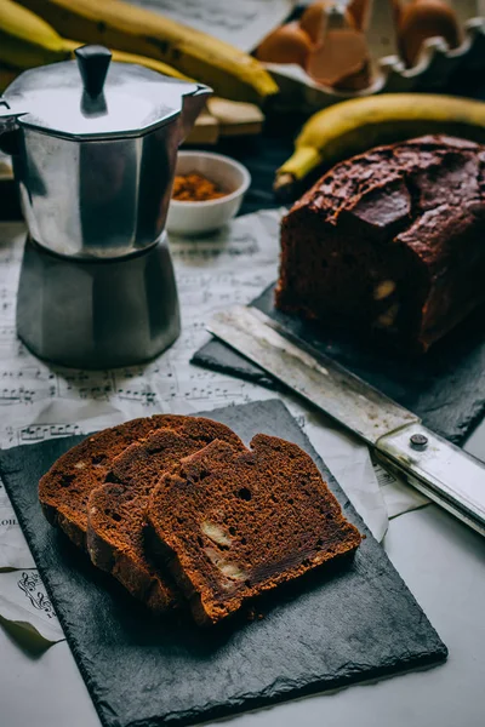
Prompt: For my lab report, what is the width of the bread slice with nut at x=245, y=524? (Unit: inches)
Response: 3.7 in

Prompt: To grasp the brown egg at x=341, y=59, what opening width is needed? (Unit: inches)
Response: 1.9 in

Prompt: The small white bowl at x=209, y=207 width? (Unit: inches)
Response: 2.4 in

